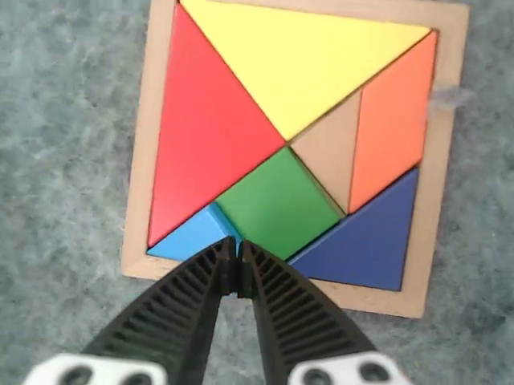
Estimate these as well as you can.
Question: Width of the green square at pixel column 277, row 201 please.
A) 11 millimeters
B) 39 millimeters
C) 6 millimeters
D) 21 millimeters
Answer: B

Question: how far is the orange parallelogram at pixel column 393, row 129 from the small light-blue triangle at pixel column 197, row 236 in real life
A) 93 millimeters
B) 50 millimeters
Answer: A

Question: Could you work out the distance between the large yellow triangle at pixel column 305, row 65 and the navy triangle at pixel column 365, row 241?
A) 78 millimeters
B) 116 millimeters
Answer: A

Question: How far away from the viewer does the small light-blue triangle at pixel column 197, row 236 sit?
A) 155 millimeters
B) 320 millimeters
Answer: A

